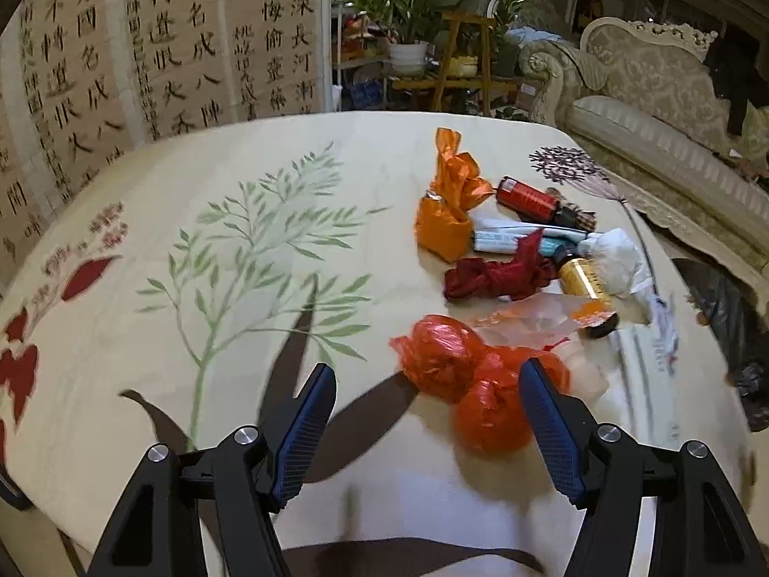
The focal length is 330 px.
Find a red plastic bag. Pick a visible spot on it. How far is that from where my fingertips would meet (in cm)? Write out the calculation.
Where the fingertips would meet: at (425, 371), depth ≈ 13.1 cm
Red plastic bag: at (441, 352), depth ≈ 14.4 cm
Ahead = object depth - fingertip depth = 14.4 - 13.1 = 1.3 cm
Right of the fingertips ≈ 0.7 cm
Down from the fingertips ≈ -0.5 cm
Total distance = sqrt(ahead^2 + right^2 + down^2) = sqrt(1.3^2 + 0.7^2 + (-0.5)^2) = 1.6 cm
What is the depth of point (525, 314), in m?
0.158
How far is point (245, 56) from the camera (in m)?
0.652
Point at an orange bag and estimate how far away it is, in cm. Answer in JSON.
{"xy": [444, 228], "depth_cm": 20.7}
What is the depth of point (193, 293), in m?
0.186
